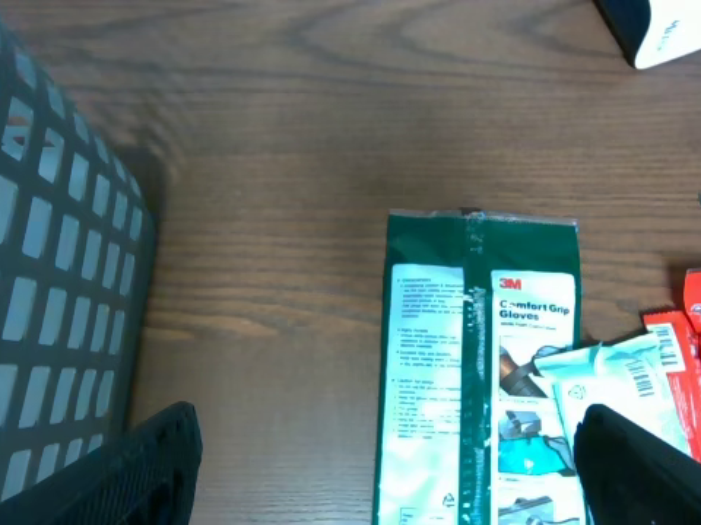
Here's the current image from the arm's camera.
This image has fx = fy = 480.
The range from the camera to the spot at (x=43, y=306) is 9in.
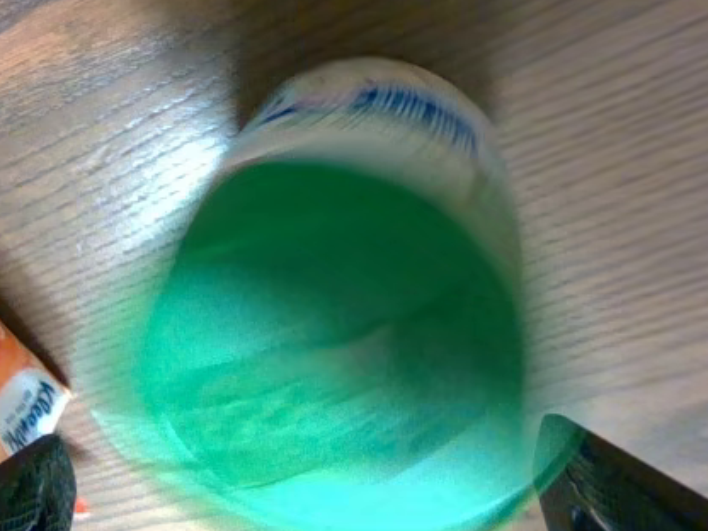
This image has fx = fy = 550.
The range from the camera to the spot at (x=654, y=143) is 6in.
